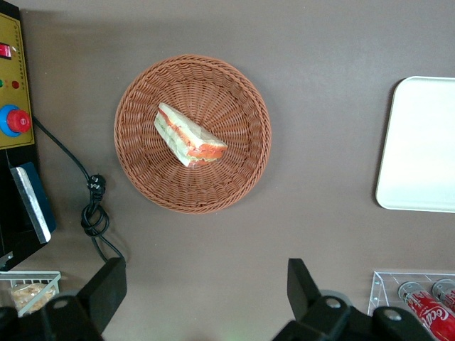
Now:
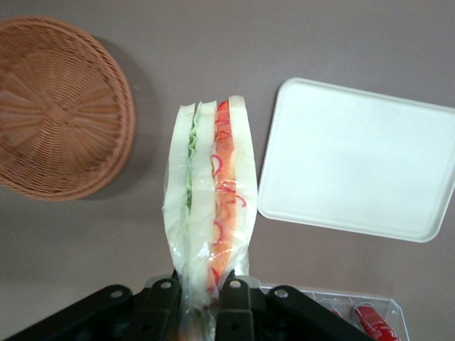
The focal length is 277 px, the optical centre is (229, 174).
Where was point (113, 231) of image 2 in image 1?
[243, 235]
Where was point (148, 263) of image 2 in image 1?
[276, 260]
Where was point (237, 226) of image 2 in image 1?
moved
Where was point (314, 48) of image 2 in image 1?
[427, 45]
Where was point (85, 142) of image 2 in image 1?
[219, 158]
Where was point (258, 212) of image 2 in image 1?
[378, 204]
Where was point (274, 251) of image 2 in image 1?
[392, 238]
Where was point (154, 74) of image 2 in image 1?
[276, 89]
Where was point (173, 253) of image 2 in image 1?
moved
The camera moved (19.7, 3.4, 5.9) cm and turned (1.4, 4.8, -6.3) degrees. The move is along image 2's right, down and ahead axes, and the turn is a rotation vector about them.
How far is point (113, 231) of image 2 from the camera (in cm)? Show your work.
Same point in image 1: (243, 235)
Lens distortion: small
Corrected for the turn = (243, 235) rotated by (-1.4, -4.8, 6.3) degrees = (213, 242)
Parallax in x = 213 - 113 = 100 px
Pixels from centre = 213 - 229 = -16 px
Depth = (focal length * move right - pixels from centre * move ahead) / parallax = (277 * 19.7 - (-16) * 5.9) / 100 = (5456.9 - (-94.4)) / 100 = 5551.3 / 100 = 55.5 cm
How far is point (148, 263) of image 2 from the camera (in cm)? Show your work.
Same point in image 1: (276, 260)
Lens distortion: small
Corrected for the turn = (276, 260) rotated by (-1.4, -4.8, 6.3) degrees = (243, 270)
Parallax in x = 243 - 148 = 95 px
Pixels from centre = 243 - 229 = 14 px
Depth = (focal length * move right - pixels from centre * move ahead) / parallax = (277 * 19.7 - 14 * 5.9) / 95 = (5456.9 - 82.6) / 95 = 5374.3 / 95 = 56.6 cm
